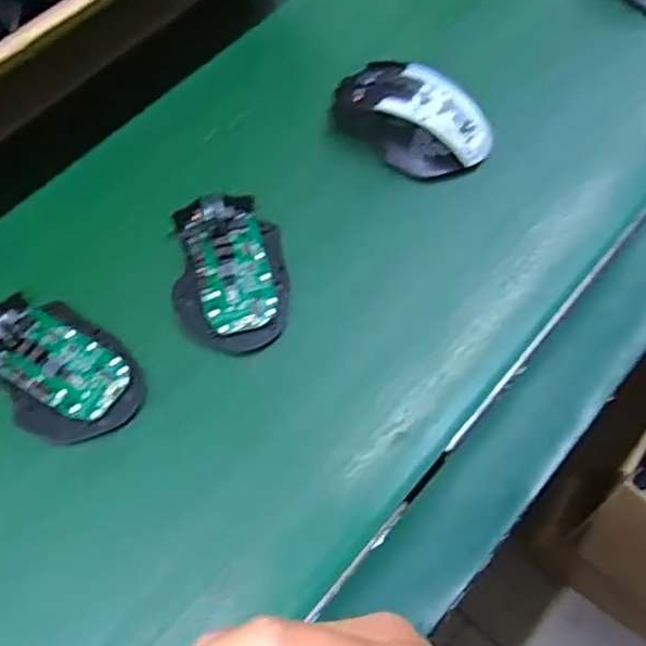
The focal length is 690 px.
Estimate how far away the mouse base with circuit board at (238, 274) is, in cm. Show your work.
Endpoints: (228, 194), (229, 355)
Actual span ≈ 10.4 cm
Span in the image = sqrt((229 - 228)^2 + (355 - 194)^2) = 161 px
Distance = focal length * actual span / span in the image = 690 * 10.4 / 161 = 44.6 cm
